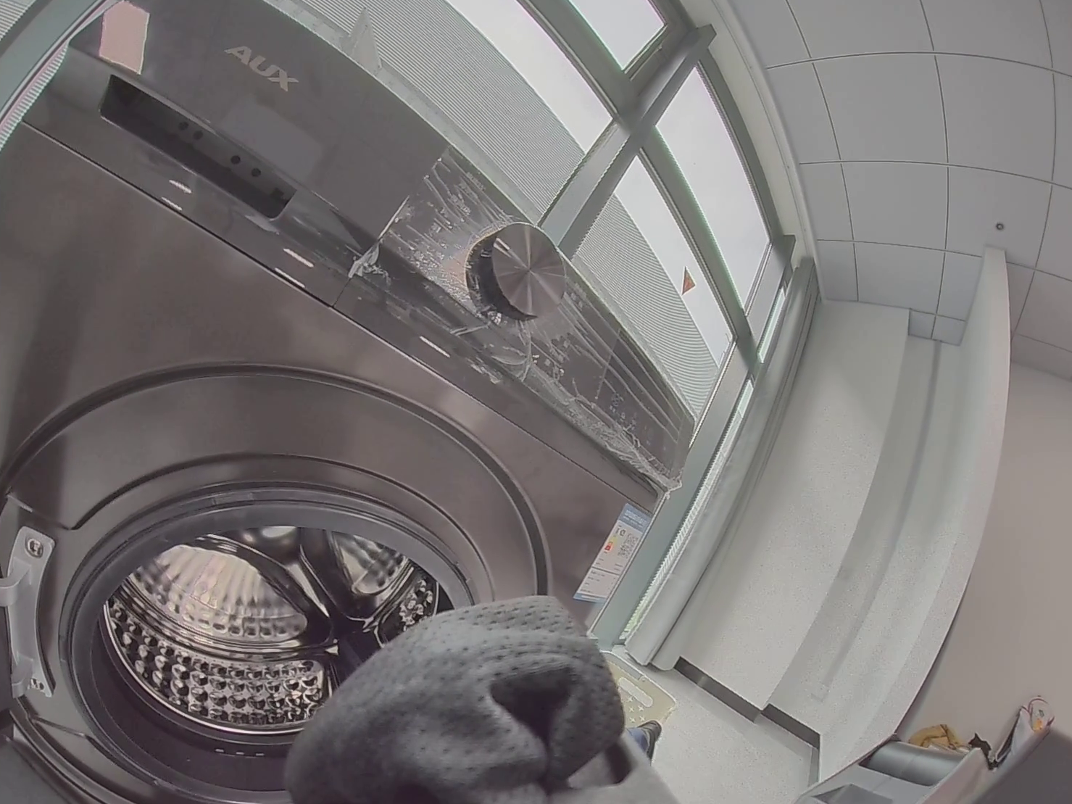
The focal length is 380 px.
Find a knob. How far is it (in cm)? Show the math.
Pixel: (520, 270)
Opposite edges: (496, 232), (544, 315)
Size in the image = sqrt((544 - 496)^2 + (315 - 232)^2) = 96 px
Physical size: about 5.7 cm
Depth = focal length * physical size / size in the image = 380 * 5.7 / 96 = 22.6 cm
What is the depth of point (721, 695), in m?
1.832
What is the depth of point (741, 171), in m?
1.578
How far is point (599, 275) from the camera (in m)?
1.245
